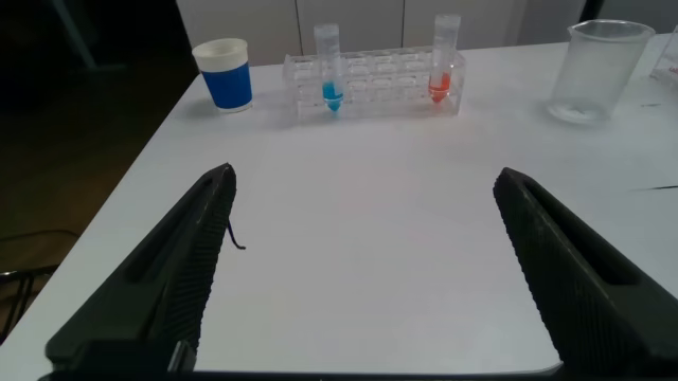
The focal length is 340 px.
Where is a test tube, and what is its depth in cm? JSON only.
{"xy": [325, 31], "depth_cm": 43.7}
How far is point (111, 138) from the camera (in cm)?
206.0
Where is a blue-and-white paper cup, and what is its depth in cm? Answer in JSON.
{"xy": [231, 95], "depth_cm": 50.5}
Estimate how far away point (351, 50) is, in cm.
134.5
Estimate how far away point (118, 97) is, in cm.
250.0
